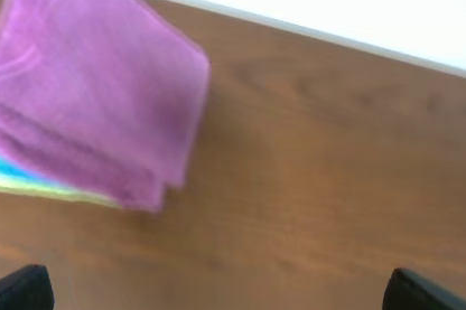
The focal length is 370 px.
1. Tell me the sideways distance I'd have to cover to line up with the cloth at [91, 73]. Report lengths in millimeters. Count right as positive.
-88
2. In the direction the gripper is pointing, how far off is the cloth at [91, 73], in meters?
0.190
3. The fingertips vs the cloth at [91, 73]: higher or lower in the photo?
lower
